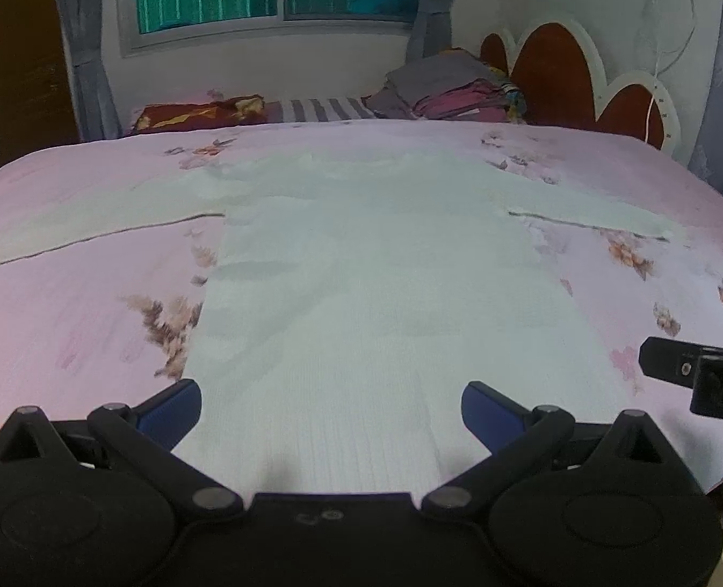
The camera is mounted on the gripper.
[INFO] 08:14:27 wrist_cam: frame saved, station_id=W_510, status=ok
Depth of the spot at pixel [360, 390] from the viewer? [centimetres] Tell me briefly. Looks like 28.3 cm.
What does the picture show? A pale long-sleeved shirt is spread flat on a bed with a pink floral sheet, with black gripper jaws in the foreground and a window behind.
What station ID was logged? The logged station ID is W_510.
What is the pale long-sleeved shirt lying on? A bed with a floral sheet
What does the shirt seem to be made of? Ribbed or knitted fabric
